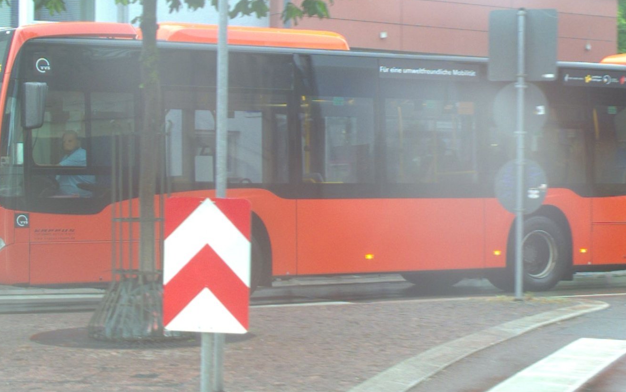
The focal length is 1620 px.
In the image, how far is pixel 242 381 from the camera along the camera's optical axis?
11.0m

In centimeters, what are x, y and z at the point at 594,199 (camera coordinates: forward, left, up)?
(2029, -351, -4)

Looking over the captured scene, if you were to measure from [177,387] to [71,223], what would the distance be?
19.7 feet

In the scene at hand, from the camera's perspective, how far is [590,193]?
20216mm

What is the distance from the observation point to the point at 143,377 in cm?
1118

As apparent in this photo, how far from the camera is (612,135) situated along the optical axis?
20.3 meters

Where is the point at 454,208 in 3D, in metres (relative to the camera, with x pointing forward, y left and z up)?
(19.10, -1.66, -0.15)

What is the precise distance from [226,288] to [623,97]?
12431mm

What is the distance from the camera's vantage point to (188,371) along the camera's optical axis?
11241mm

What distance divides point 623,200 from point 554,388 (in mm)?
9859

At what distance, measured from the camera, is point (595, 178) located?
845 inches

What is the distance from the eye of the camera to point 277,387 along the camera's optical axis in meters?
10.6

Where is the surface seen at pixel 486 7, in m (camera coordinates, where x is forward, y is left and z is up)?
(26.26, -2.80, 3.02)

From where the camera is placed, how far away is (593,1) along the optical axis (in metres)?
27.7

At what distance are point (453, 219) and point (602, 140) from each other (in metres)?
2.54

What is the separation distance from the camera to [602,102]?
20.3 m

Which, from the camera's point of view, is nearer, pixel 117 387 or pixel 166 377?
pixel 117 387

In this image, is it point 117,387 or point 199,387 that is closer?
point 117,387

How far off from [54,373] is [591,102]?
10.8 metres

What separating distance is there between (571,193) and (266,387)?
33.1 ft
